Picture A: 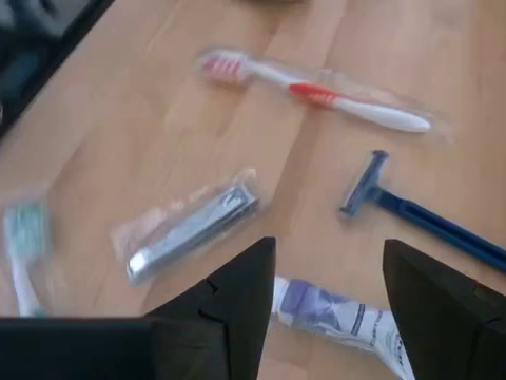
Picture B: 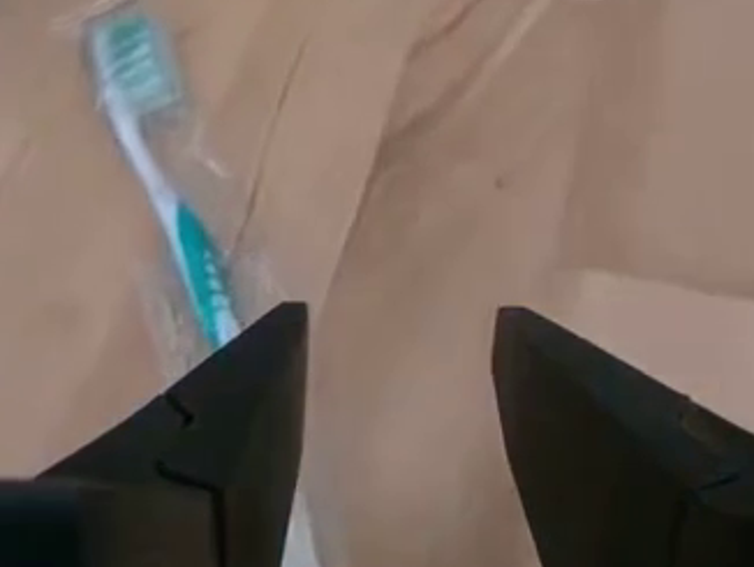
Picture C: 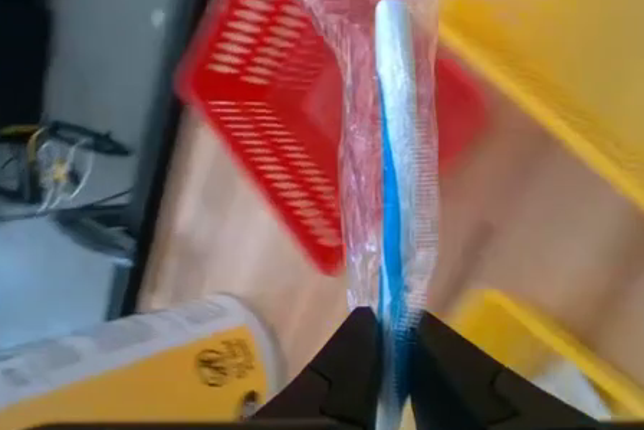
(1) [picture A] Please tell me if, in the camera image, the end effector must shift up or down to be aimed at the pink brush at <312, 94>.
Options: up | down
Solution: up
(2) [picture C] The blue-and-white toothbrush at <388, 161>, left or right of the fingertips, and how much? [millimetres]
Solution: 2mm to the left.
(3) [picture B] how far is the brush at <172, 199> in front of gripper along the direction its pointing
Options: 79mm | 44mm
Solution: 79mm
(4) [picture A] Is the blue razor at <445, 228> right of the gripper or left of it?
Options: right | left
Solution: right
